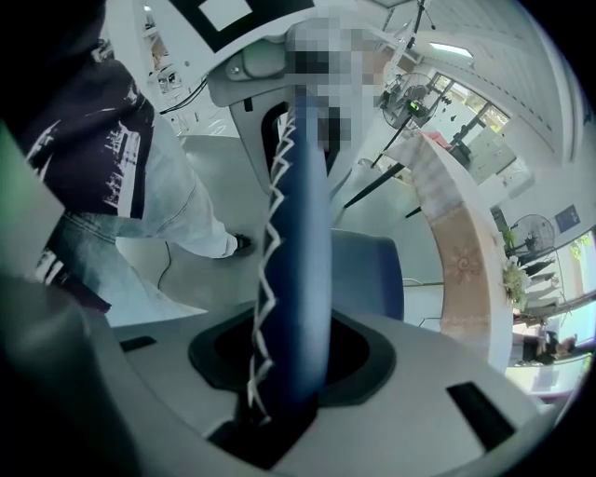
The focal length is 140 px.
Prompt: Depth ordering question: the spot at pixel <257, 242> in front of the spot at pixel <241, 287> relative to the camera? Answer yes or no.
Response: No

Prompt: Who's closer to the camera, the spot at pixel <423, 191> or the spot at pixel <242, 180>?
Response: The spot at pixel <423, 191>

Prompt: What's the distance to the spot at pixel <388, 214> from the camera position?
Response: Approximately 118 centimeters

